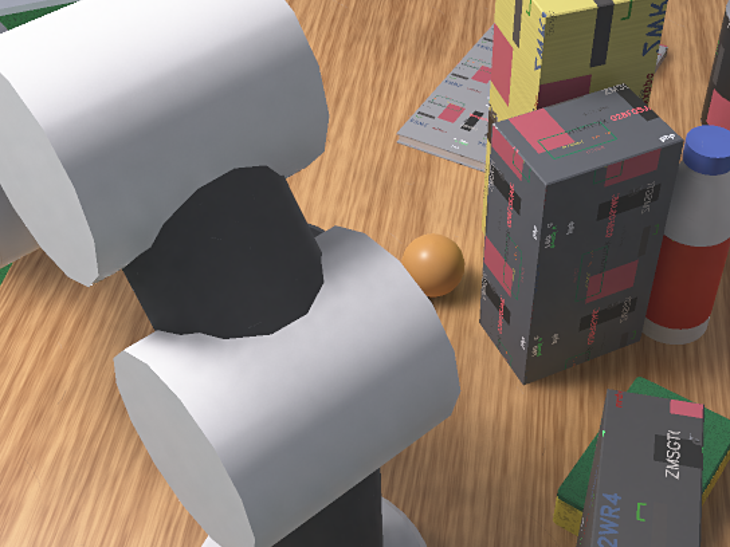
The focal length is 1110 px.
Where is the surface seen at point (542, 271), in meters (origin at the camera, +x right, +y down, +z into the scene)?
(0.101, -0.001, 0.634)

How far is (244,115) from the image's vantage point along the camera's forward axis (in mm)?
408

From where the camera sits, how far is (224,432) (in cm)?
40.0

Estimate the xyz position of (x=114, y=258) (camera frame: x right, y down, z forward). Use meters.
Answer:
(-0.091, -0.006, 0.404)

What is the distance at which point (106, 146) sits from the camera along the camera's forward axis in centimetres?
38.0

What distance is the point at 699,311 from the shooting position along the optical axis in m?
0.705

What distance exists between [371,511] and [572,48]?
0.942ft

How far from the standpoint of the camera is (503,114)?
703 mm

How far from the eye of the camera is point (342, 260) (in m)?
0.447

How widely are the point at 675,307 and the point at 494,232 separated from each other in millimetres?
131

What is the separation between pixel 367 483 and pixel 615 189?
0.234m

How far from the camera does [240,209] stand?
1.363 feet

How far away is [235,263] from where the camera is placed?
414 millimetres

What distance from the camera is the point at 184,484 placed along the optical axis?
0.459m

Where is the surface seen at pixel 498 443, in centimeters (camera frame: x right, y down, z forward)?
(8.1, 10.3, 67.5)
